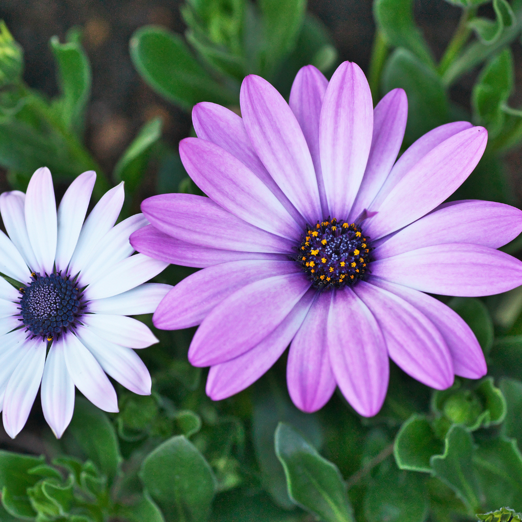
Depth order question: does the flower disc florets near [334, 254] come after the surface at [489, 182] going away from the camera? Return a boolean.
Answer:
false
Distance of the white petal near [42, 218] from the lens? Roughly is fine. Answer in a sentence.
Answer:
Along the camera's viewing axis, the white petal near [42, 218] is 0.14 meters out.
Depth estimate for the pink-tinged petal near [345, 136], please. Roughly is fine. Answer in a sentence.
Answer:
The distance between the camera and the pink-tinged petal near [345, 136] comes out to 0.14 meters.
Give an estimate of the distance between the white petal near [42, 218] and the flower disc florets near [334, 254]. Roughly is fine. Answer in a sentence.
Answer:
A string stretched from the white petal near [42, 218] to the flower disc florets near [334, 254] would measure 0.05 meters.
How far is the surface at [70, 204] from me, looking through this camera? Roughly is fine. Answer in a sentence.
Answer:
The surface at [70, 204] is at a depth of 0.14 meters.
